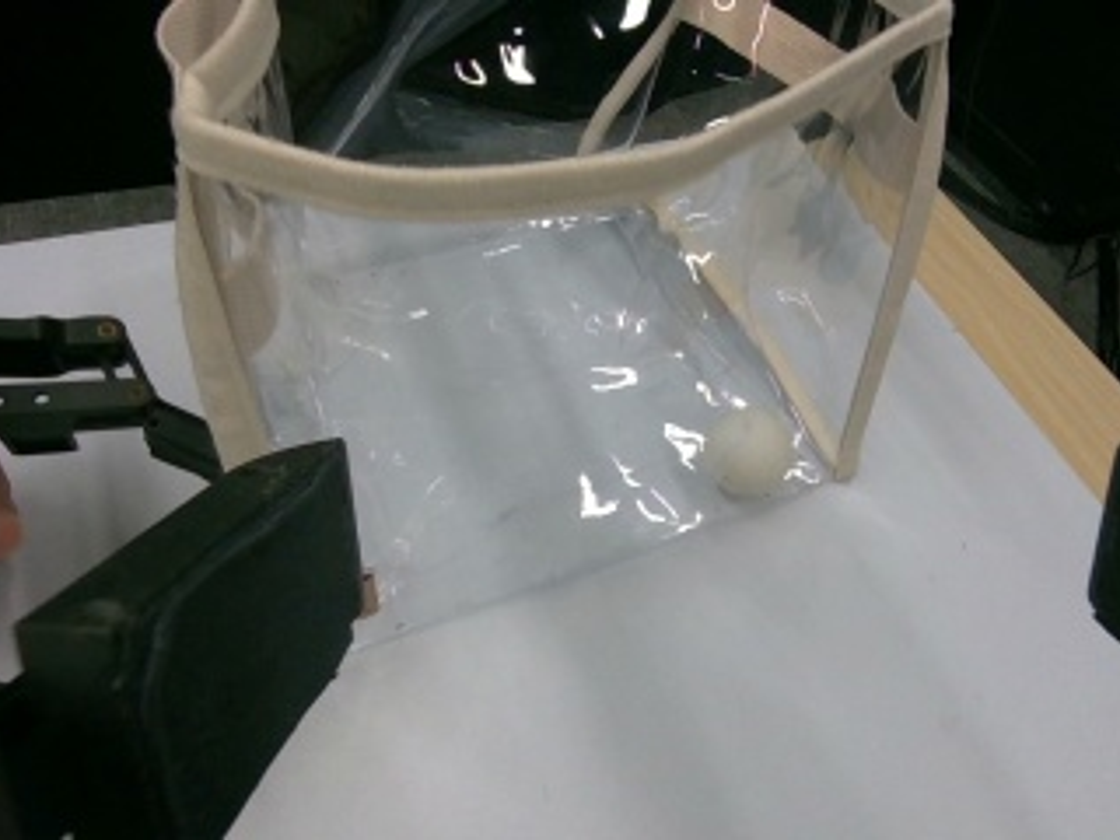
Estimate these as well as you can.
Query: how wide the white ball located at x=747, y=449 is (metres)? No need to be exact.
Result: 0.04 m
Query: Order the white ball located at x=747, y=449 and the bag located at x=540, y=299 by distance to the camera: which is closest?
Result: the white ball
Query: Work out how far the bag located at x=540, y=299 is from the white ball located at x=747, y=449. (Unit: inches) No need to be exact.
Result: 6 in
